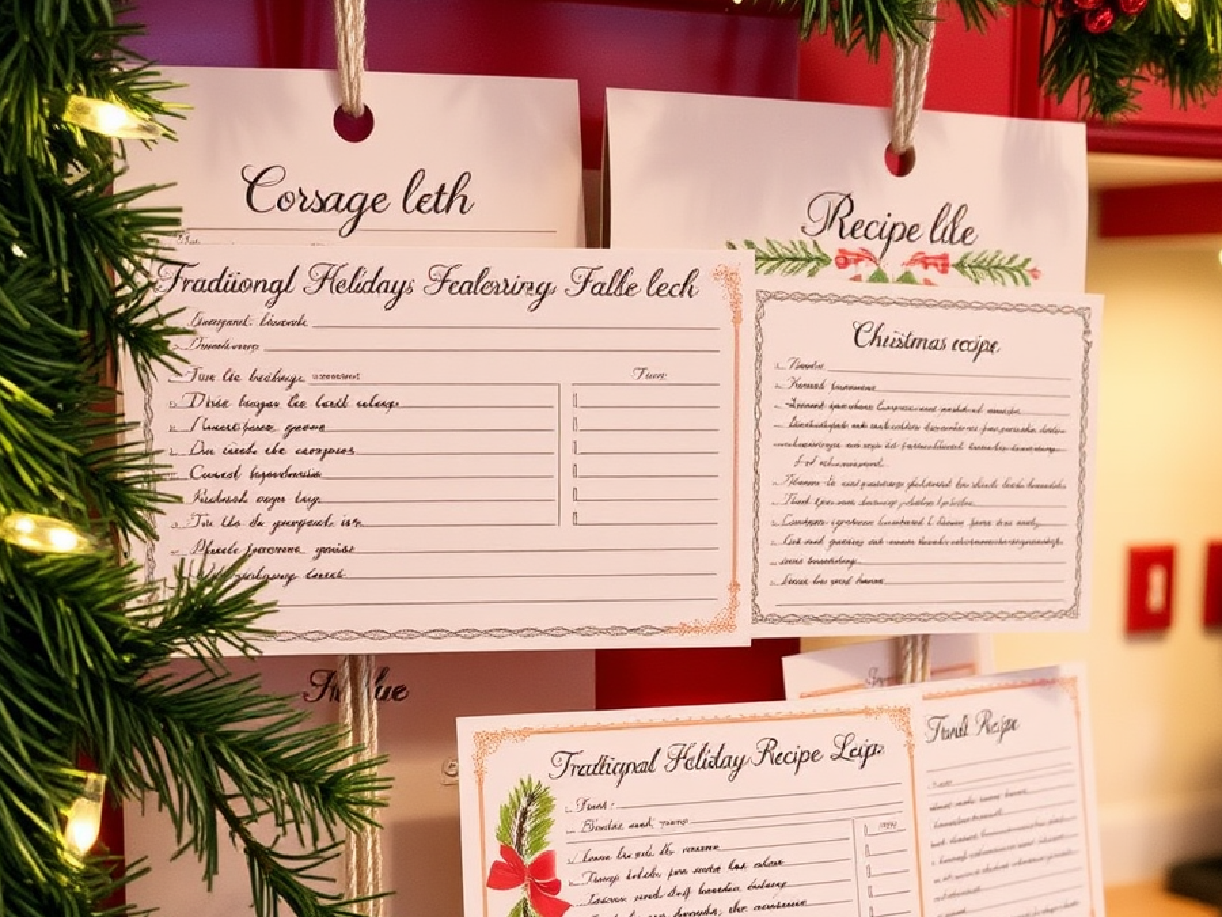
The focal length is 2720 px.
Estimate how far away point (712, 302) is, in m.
0.689
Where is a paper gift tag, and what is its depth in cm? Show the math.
Pixel: (460, 440)
Edge pixels: (133, 405), (746, 472)
Size in the image = sqrt((746 - 133)^2 + (472 - 405)^2) = 617 px
True size: about 15.2 cm
Depth = focal length * true size / size in the image = 2720 * 15.2 / 617 = 67.0 cm
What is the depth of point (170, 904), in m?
0.687
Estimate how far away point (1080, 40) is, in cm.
73.1
